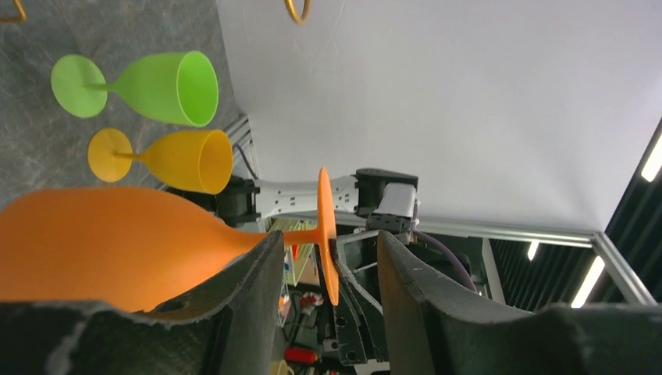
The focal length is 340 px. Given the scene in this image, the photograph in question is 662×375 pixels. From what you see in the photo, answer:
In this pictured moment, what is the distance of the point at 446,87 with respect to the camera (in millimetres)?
743

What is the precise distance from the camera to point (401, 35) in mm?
705

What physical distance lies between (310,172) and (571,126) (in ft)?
2.068

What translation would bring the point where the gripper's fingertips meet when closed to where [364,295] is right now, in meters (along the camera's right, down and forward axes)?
(0.021, 0.055, 0.084)

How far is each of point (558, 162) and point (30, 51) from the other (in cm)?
95.3

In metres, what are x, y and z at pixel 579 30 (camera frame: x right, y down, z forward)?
(0.465, -0.303, 0.639)

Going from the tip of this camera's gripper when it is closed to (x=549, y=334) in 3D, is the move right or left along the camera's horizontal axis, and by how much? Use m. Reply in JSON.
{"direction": "right", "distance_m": 0.024}

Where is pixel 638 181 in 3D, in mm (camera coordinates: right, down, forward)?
(2040, -47, 2252)

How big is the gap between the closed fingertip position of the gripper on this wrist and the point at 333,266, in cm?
6.9

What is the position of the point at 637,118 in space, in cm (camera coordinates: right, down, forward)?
(63.2, -14.7, 70.1)

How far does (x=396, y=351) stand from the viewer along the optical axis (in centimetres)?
9.5

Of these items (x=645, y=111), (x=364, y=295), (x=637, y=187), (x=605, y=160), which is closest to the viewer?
(x=364, y=295)

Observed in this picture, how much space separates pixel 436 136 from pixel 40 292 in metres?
0.777

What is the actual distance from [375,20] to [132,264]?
0.688 m

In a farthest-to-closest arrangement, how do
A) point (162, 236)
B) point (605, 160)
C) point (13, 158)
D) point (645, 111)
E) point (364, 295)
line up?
point (605, 160)
point (645, 111)
point (13, 158)
point (364, 295)
point (162, 236)

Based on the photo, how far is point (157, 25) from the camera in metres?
0.542

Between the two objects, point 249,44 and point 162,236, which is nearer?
point 162,236

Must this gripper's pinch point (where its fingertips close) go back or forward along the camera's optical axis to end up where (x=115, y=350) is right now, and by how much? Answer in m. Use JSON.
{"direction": "back", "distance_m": 0.113}

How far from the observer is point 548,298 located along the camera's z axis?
3.408 m

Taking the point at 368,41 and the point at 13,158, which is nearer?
the point at 13,158

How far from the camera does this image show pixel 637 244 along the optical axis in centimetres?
223.7

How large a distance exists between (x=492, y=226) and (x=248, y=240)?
33.76 inches

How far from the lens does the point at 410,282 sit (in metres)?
0.084

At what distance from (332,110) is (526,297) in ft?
13.143

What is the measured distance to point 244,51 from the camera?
0.785 meters

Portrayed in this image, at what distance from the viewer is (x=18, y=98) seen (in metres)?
0.354

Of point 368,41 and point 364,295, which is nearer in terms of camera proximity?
point 364,295
